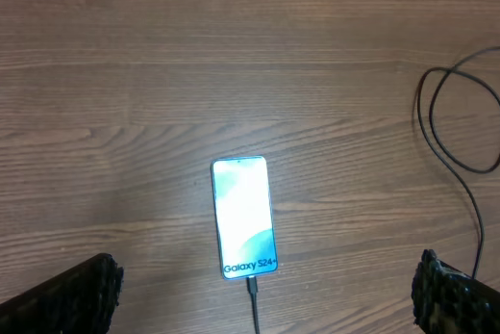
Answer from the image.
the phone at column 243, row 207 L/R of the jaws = Left
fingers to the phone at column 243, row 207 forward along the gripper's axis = 28.3 cm
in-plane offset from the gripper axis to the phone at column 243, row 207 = Left: 3.7 cm / down: 17.1 cm
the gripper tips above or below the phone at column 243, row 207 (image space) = Below
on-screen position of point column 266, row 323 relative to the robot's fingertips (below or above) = Below
